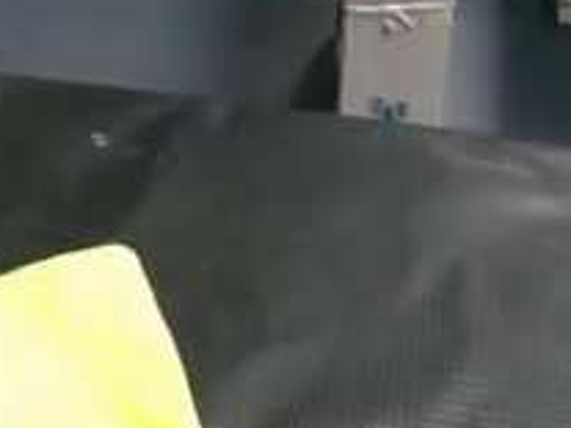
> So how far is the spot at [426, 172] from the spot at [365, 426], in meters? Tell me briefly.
The real-world distance between the spot at [426, 172] and the spot at [365, 426] is approximately 0.103 m.
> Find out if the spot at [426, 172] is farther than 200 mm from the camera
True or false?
True.
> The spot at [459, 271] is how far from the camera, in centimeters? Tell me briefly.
The range from the camera to the spot at [459, 271] is 28.2 cm.
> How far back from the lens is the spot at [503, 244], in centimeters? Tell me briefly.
The camera is separated from the spot at [503, 244] by 29.0 cm.
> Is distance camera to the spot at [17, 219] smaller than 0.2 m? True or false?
False.
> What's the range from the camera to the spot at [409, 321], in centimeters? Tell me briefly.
The distance from the camera to the spot at [409, 321] is 26.8 cm.
